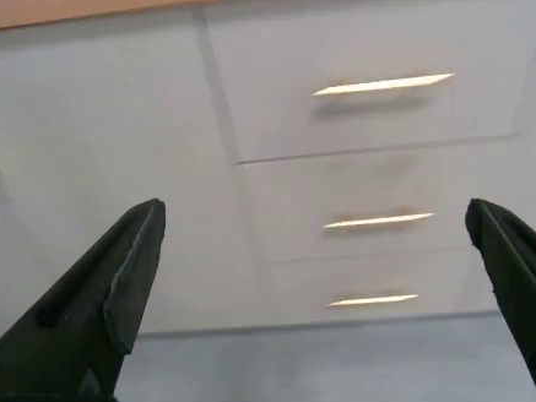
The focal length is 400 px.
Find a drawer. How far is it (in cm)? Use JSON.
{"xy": [297, 47], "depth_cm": 45.6}
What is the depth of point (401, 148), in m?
0.55
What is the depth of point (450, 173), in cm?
58.5
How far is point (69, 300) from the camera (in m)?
0.08
